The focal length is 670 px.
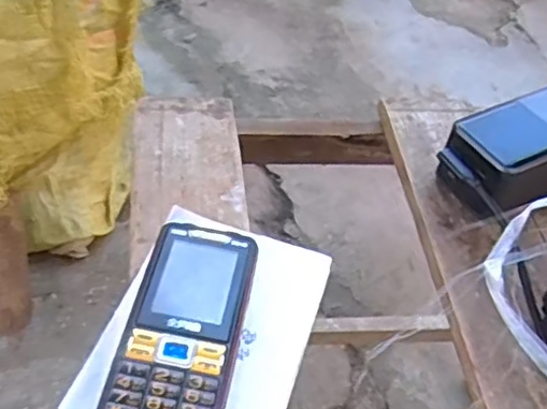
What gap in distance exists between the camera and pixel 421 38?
1310 millimetres

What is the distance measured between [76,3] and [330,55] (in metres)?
0.619

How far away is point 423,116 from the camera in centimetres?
50.7

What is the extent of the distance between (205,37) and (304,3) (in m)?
0.234

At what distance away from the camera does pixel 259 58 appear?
1254 mm

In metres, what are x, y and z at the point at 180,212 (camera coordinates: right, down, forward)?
(-0.057, 0.005, 0.409)

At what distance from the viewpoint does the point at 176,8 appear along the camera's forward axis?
1355 millimetres

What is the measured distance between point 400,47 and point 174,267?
103.0 cm

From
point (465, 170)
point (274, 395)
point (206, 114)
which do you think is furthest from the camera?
point (206, 114)

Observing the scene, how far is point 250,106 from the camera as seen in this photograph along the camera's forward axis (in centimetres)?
116.2

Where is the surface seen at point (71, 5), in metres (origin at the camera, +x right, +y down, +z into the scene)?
(-0.231, -0.227, 0.755)

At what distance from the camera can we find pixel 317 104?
118.3 centimetres

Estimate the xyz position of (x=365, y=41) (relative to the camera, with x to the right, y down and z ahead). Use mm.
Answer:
(179, -317, 1308)

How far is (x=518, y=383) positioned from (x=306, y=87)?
2.977 ft

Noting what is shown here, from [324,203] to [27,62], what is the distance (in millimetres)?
484

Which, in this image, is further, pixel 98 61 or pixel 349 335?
pixel 98 61

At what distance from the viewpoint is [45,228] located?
0.887 meters

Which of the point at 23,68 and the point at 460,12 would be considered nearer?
the point at 23,68

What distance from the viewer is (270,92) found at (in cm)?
118.7

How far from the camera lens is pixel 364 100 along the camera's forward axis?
3.867 ft

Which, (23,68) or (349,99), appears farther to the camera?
(349,99)

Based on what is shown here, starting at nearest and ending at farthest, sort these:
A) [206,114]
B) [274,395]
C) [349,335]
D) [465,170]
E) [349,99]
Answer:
[274,395] < [465,170] < [206,114] < [349,335] < [349,99]

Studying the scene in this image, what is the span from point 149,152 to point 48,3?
38.1 cm
